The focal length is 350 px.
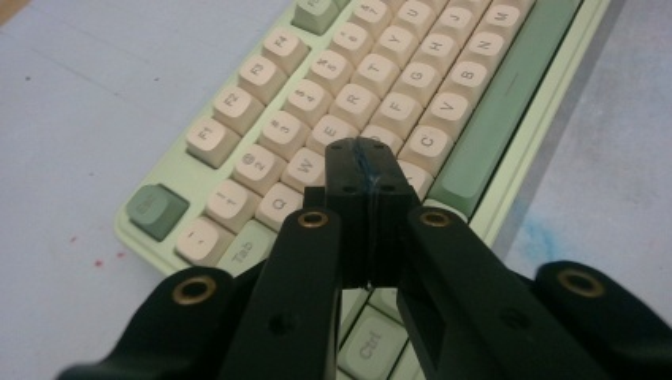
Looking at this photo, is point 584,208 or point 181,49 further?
point 181,49

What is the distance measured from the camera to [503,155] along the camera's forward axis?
142 millimetres

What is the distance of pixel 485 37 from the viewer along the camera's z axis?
0.509ft

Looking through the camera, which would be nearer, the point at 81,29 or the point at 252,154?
the point at 252,154

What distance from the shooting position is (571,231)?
0.143 meters

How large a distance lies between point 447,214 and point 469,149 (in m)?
0.066

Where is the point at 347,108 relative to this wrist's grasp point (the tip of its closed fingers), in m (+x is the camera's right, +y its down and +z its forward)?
(0.000, -0.031, 0.041)

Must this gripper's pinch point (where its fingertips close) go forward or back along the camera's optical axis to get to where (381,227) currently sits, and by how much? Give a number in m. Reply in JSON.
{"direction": "back", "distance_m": 0.022}

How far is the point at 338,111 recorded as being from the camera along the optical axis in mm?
150

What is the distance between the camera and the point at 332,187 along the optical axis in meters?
0.087

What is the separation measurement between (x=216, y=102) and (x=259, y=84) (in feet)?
0.067

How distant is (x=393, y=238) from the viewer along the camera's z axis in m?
0.087

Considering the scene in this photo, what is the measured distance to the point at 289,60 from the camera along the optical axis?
0.162 m

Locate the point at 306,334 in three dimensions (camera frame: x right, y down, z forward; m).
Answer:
(-0.004, 0.021, 0.050)

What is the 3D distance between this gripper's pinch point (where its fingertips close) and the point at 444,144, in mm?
50

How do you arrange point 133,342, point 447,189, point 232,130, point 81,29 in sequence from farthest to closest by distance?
point 81,29 > point 232,130 > point 447,189 > point 133,342

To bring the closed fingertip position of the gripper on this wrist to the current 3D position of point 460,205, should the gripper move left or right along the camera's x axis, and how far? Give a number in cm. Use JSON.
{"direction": "right", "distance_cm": 4.2}

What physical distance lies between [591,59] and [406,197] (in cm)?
16.0

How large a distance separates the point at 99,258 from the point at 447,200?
0.567 ft

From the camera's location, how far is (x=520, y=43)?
15.2 cm

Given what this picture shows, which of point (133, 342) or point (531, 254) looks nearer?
point (133, 342)

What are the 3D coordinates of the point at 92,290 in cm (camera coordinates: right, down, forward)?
(-12.0, 4.9, 16.8)

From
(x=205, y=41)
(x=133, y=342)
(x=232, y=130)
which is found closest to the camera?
(x=133, y=342)

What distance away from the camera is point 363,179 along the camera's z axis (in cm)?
9.2

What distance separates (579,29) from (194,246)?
195mm

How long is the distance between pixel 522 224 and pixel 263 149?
4.52 inches

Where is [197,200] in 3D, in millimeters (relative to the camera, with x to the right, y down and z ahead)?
(-59, 4, 146)
